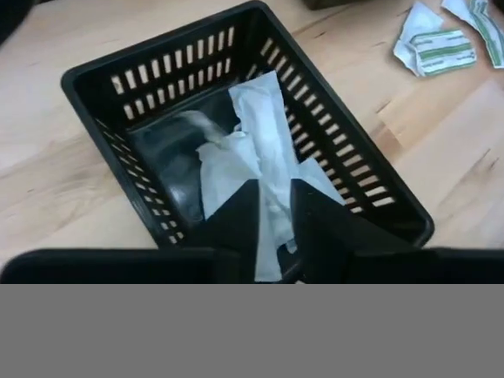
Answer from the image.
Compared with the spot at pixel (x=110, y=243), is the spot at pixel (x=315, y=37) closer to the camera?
no

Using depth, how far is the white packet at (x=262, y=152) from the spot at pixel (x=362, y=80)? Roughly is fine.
approximately 124mm

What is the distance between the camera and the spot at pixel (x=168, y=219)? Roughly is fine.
approximately 141mm

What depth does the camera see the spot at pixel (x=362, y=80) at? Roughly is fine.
approximately 234mm

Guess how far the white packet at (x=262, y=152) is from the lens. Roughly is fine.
approximately 165mm

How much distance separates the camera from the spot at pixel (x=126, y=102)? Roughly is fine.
approximately 153mm

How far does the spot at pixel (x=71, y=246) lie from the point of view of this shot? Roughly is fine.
approximately 149mm

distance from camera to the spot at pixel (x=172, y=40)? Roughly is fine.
approximately 140mm

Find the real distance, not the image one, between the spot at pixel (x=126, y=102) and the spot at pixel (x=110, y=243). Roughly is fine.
approximately 77mm

